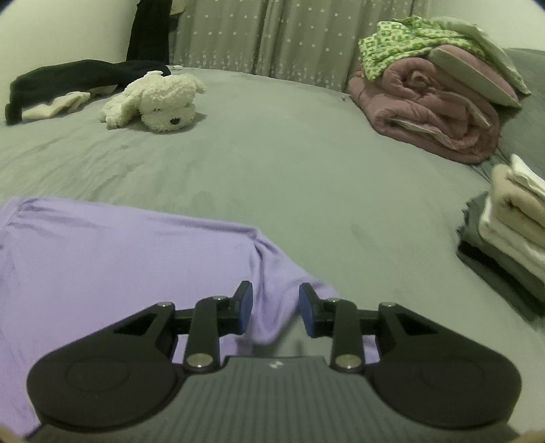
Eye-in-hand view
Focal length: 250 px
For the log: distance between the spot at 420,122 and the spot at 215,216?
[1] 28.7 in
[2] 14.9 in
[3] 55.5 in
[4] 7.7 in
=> [1] 28.7 in
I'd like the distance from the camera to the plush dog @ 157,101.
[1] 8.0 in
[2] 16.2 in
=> [2] 16.2 in
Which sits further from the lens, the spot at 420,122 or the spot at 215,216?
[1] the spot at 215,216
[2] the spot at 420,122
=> [2] the spot at 420,122
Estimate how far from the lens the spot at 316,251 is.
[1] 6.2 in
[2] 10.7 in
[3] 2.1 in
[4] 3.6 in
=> [2] 10.7 in
